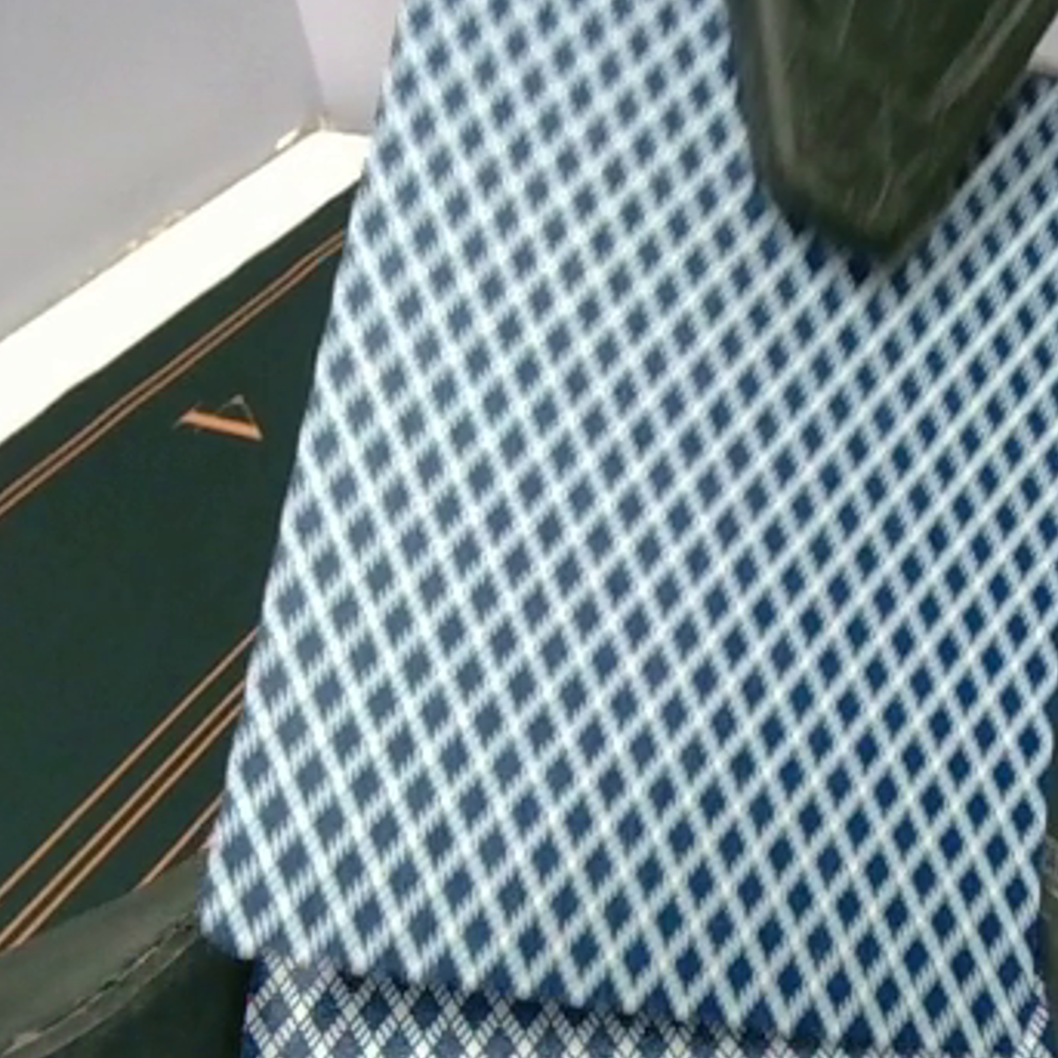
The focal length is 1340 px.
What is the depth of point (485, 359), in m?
0.108
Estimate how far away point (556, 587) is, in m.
0.106
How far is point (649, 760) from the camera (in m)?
0.104
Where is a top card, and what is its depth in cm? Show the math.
Pixel: (698, 495)
Opposite edges: (612, 1007), (746, 141)
Size in the image = √((746 - 612)² + (1007 - 141)²) = 876 px
Physical size ≈ 7.2 cm
Distance from the camera = focal length × physical size / size in the image = 1340 × 7.2 / 876 = 11.0 cm
